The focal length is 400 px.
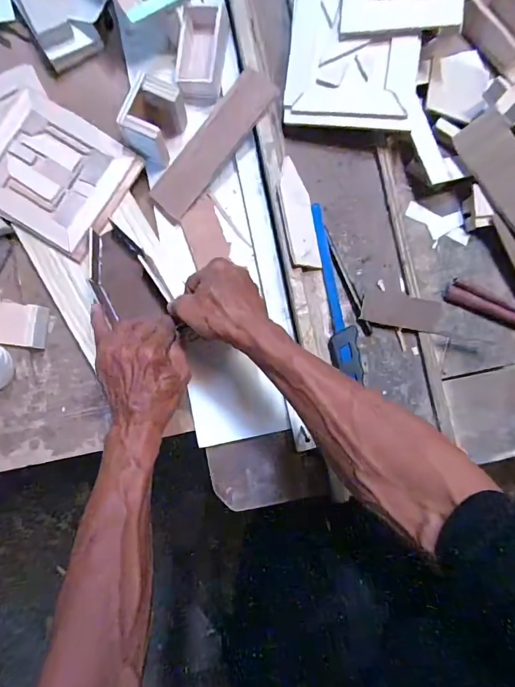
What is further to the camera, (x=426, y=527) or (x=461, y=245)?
(x=461, y=245)

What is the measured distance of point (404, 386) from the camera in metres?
0.482

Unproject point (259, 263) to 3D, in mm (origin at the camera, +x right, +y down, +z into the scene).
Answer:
(2, -98, 502)

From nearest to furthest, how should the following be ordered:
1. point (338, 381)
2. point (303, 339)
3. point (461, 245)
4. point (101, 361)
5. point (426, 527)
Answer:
1. point (426, 527)
2. point (338, 381)
3. point (101, 361)
4. point (303, 339)
5. point (461, 245)

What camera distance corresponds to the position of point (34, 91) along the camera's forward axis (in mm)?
512

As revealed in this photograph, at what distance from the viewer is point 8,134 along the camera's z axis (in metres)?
0.499

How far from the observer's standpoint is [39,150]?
49.7 cm

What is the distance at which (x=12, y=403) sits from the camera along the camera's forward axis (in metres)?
0.490

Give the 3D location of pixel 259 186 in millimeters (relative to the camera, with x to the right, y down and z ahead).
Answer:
(2, -193, 507)

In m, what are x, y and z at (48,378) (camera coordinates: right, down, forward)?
(-0.257, 0.044, 0.499)

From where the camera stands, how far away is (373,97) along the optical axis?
1.575 feet

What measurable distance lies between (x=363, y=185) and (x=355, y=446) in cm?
34.7

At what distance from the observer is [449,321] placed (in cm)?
49.2

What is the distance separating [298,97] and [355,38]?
0.294ft

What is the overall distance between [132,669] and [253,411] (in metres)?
0.272

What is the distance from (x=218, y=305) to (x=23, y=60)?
0.445m

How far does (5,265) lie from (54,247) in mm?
75

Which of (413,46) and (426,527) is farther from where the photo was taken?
(413,46)

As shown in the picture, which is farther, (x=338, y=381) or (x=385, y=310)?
(x=385, y=310)

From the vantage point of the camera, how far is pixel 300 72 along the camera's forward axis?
1.610 ft

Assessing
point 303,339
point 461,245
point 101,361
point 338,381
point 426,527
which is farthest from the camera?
point 461,245

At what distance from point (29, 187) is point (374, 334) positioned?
0.446 metres

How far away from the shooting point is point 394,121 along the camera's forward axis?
0.481 metres
